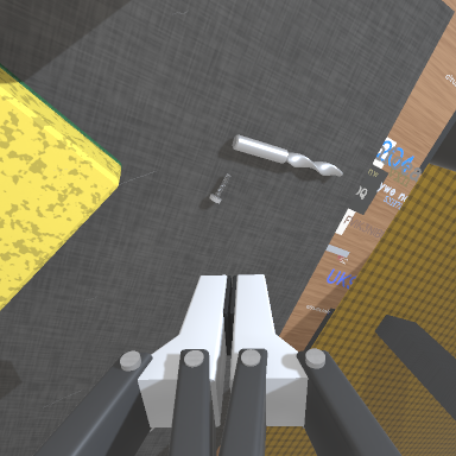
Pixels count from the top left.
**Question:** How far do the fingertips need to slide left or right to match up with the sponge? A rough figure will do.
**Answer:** Left by 10 cm

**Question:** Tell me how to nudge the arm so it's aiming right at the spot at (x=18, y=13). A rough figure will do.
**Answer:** Left by 9 cm, up by 9 cm

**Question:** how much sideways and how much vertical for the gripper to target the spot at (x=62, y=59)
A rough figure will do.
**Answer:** Left by 8 cm, up by 7 cm

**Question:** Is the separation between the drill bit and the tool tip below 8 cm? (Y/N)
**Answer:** N

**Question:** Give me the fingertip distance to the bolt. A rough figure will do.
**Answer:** 9 cm

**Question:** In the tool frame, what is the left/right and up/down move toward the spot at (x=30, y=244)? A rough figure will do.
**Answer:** Left by 9 cm, up by 0 cm

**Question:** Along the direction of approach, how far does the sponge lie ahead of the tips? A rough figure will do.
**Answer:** 4 cm

